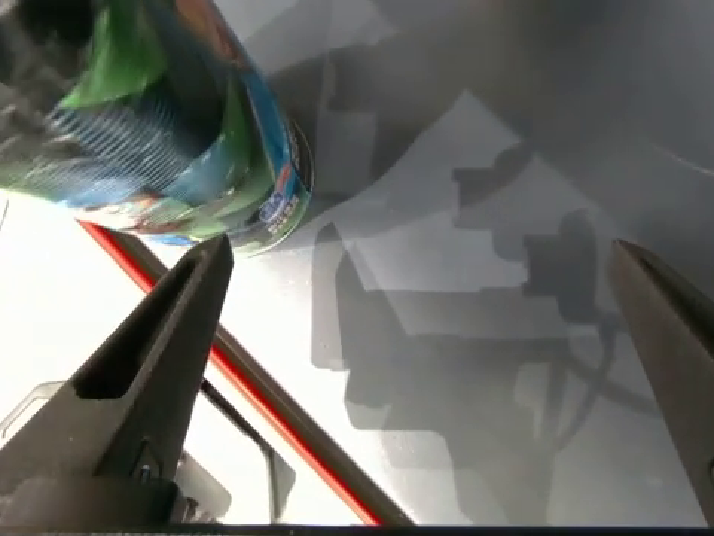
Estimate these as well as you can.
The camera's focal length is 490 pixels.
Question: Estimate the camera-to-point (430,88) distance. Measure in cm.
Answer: approx. 21.6cm

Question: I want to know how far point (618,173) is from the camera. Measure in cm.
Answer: approx. 20.9cm

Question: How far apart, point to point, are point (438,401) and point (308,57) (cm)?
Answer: approx. 16.0cm

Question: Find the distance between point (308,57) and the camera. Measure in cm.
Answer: approx. 21.8cm

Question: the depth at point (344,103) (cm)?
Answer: approx. 21.6cm

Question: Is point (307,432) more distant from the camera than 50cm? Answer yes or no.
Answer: no

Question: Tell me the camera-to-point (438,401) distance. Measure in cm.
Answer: approx. 20.3cm

